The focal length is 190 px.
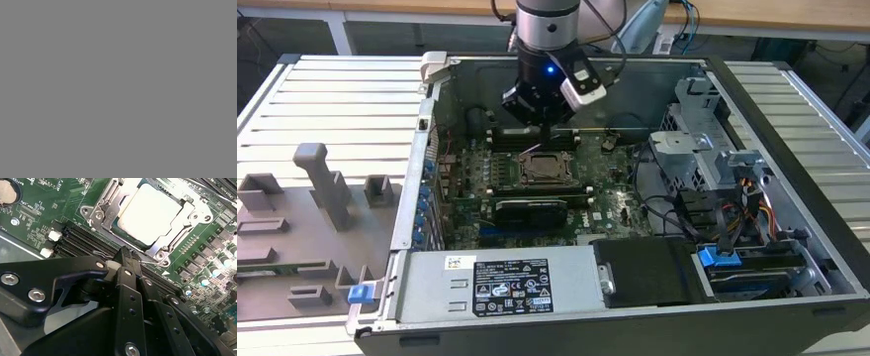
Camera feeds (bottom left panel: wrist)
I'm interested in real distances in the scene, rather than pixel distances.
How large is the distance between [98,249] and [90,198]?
4.9 cm

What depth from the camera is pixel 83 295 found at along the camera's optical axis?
0.107 meters

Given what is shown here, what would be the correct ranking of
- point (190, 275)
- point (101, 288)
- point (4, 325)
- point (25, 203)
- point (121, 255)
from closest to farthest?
point (4, 325), point (101, 288), point (121, 255), point (25, 203), point (190, 275)

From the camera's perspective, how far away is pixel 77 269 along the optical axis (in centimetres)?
9.6

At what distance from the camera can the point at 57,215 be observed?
17.3 centimetres

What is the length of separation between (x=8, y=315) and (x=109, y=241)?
0.129 m

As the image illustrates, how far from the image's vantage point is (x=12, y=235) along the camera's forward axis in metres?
0.185

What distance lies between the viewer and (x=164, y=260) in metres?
0.191

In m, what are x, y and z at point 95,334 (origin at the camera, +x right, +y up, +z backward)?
(-0.009, -0.025, -0.070)

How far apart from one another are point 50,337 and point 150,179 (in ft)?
0.453

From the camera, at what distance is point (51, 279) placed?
0.263 feet

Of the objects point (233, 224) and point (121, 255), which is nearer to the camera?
point (121, 255)

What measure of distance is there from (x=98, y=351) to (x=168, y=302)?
0.206 ft

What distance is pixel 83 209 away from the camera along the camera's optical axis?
17.0cm

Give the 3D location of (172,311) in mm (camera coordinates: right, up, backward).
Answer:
(28, -23, -98)

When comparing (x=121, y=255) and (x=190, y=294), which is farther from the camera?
(x=190, y=294)

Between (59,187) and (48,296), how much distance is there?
12.2cm

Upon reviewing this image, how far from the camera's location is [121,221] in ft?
0.543

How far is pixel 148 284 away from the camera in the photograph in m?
0.123

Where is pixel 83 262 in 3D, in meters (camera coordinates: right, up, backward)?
(-0.019, 0.002, -0.104)

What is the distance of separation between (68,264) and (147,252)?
0.336 feet

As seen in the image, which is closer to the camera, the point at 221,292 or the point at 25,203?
the point at 25,203

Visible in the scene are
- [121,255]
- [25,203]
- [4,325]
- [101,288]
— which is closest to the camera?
[4,325]
